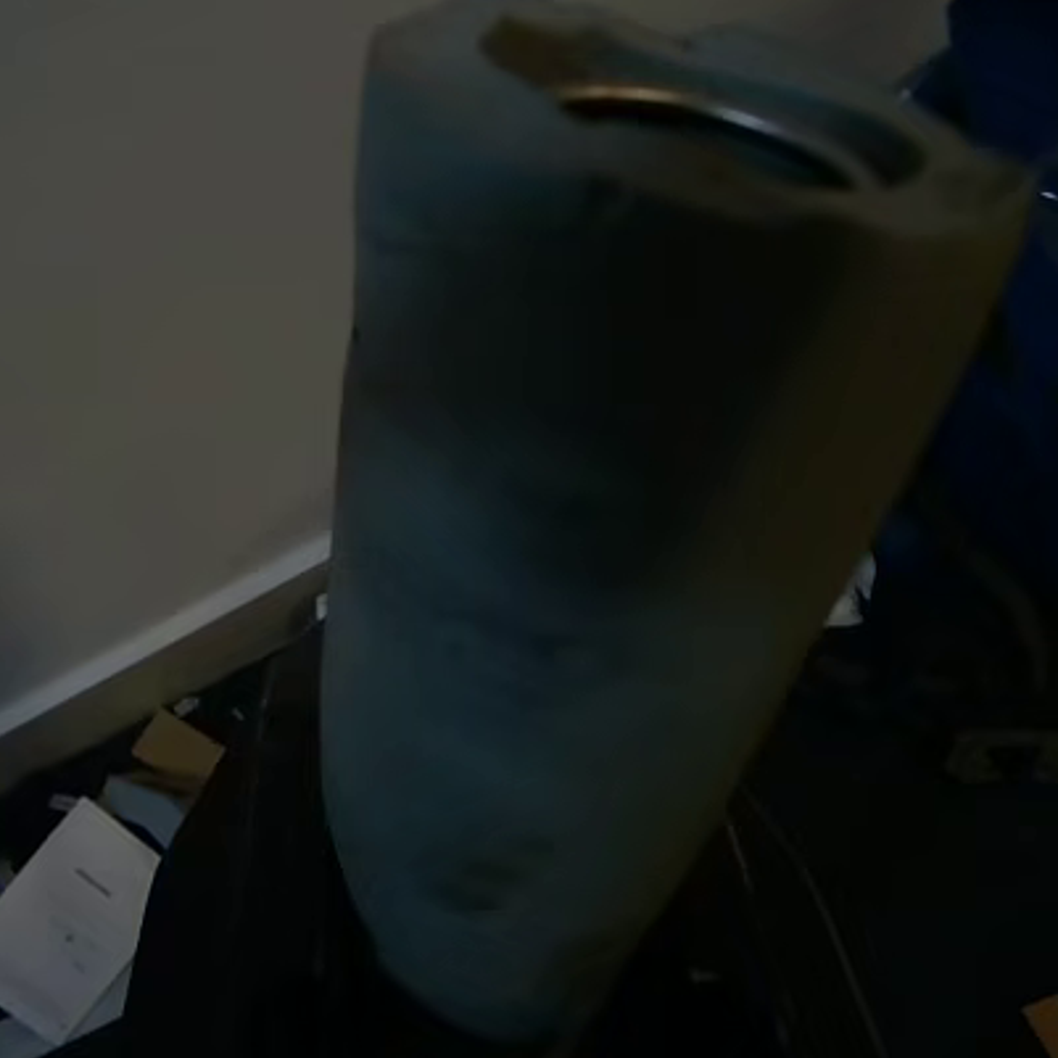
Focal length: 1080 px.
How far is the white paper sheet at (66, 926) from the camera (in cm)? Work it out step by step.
True size ~ 11.7 cm
Endpoints: (0, 1007), (138, 841)
Apparent size = sqrt((138 - 0)**2 + (1007 - 841)**2) = 216 px
Depth = focal length * true size / apparent size = 1080 * 11.7 / 216 = 58.5 cm
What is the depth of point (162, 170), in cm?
38.3
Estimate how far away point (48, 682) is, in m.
0.624
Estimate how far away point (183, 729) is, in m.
0.657
